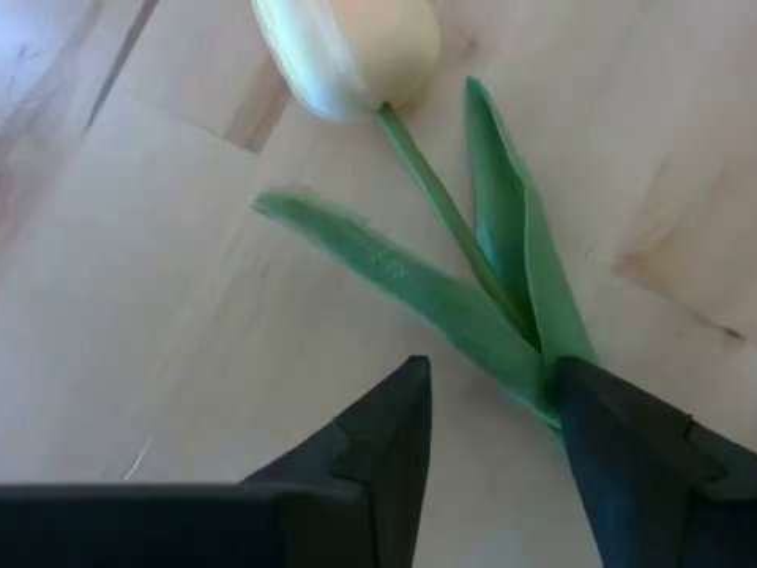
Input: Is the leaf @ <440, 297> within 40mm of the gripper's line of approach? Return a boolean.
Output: true
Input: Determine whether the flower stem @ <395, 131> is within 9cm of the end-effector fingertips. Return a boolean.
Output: true
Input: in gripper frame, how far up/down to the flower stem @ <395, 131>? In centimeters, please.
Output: Go 4.9cm up.
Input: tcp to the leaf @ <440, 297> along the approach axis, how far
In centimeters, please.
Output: 0.8cm in the pointing direction.
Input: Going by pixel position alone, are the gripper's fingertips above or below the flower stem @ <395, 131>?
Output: In the image, the gripper's fingertips are below the flower stem @ <395, 131>.
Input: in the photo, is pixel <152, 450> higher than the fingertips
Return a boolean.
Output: False.
